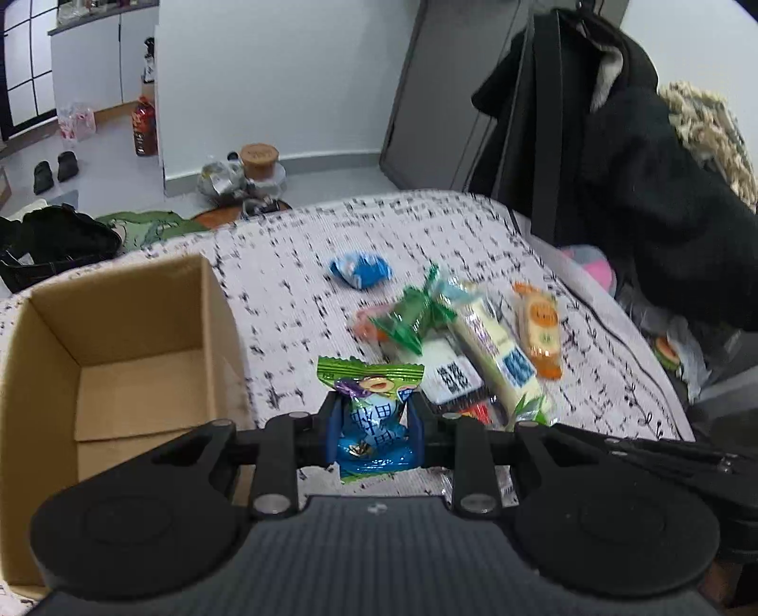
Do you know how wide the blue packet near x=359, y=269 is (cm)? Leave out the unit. 3.6
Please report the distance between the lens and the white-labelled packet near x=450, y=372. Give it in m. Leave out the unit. 0.274
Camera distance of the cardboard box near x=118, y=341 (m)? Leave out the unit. 0.230
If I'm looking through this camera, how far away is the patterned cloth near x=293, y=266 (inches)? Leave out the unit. 13.7
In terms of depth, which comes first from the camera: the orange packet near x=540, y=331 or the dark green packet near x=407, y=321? dark green packet
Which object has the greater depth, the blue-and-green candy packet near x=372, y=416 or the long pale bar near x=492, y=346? long pale bar
